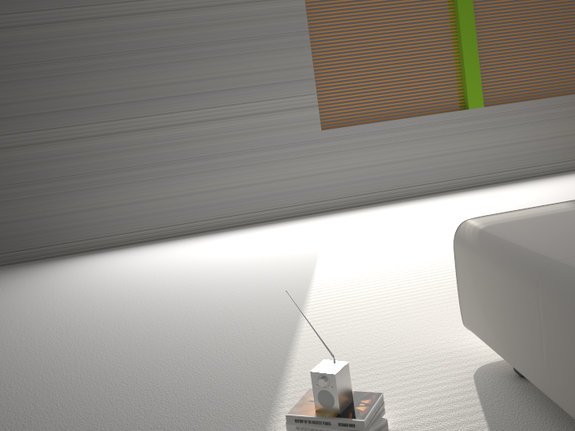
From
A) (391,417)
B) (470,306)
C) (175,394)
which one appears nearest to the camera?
(391,417)

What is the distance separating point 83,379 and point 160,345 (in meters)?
0.38

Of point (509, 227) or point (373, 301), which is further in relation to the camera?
point (373, 301)

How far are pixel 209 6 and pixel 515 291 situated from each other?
3910 mm

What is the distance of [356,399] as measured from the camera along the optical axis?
2.38 metres

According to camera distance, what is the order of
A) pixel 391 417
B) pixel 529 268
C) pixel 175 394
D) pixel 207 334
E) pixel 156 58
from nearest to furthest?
pixel 529 268 < pixel 391 417 < pixel 175 394 < pixel 207 334 < pixel 156 58

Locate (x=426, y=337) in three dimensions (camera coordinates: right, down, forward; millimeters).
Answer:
(576, 504, 3034)

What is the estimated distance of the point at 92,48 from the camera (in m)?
5.38

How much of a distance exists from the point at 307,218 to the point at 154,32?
6.07 ft

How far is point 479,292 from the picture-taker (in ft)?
8.40

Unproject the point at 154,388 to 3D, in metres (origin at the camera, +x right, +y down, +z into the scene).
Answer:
(-0.52, 0.67, 2.97)

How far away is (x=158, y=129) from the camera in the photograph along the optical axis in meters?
5.55

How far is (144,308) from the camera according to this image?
4024 millimetres

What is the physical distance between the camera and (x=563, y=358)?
2007 millimetres

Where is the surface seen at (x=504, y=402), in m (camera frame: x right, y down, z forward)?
(0.71, 0.61, 2.41)

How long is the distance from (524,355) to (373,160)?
368cm

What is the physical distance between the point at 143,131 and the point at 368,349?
124 inches

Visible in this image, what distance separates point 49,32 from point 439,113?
10.2 feet

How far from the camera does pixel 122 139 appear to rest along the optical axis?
5.53 metres

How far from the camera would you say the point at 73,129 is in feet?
17.9

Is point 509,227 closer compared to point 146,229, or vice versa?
point 509,227

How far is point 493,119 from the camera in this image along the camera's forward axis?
5928 millimetres

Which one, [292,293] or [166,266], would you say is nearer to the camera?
[292,293]
